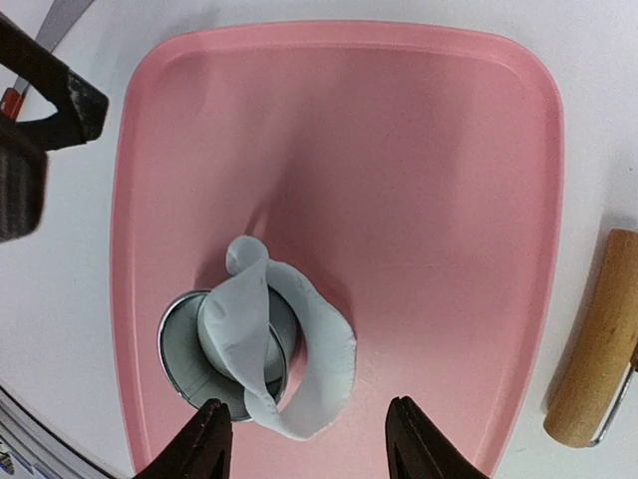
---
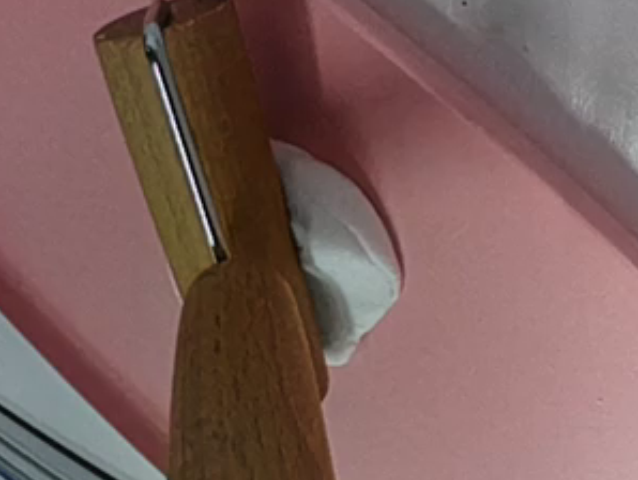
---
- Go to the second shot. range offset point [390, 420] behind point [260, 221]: 3 in
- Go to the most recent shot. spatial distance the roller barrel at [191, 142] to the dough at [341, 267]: 2 in
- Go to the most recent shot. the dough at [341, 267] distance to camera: 6 in
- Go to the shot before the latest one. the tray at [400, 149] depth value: 6 in
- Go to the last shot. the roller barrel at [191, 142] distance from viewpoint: 5 in
